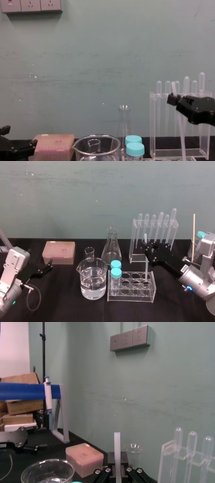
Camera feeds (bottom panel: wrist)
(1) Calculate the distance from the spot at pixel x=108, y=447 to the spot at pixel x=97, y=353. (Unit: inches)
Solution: 26.6
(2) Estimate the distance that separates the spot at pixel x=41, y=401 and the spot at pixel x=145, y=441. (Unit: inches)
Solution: 57.9
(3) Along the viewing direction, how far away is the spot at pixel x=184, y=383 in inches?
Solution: 24.7
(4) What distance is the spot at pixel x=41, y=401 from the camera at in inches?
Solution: 72.1
